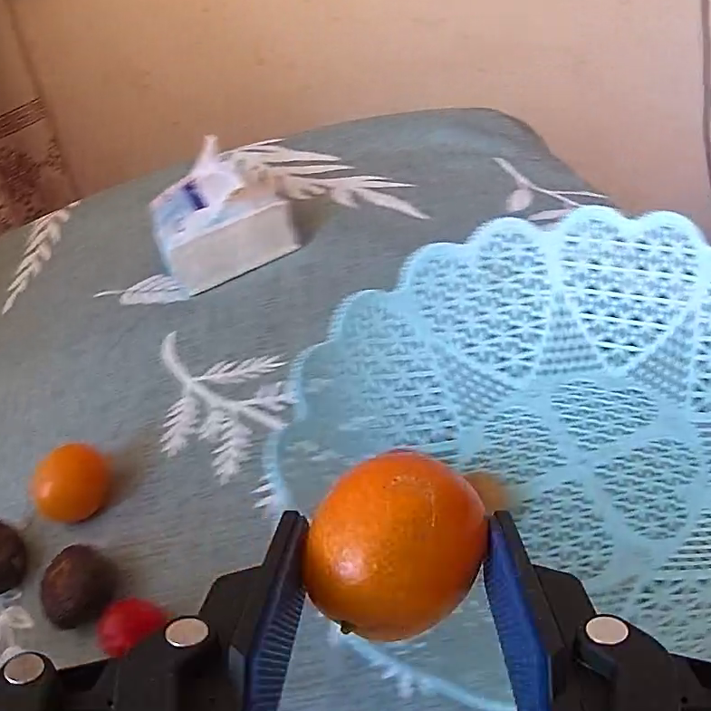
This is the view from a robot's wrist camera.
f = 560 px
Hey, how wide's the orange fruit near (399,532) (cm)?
3.5 cm

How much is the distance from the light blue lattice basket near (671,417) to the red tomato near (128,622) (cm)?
23.3 cm

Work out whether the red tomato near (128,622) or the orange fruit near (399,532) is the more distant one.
The red tomato

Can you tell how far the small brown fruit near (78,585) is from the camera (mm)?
195 mm

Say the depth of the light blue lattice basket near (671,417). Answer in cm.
21.6 cm

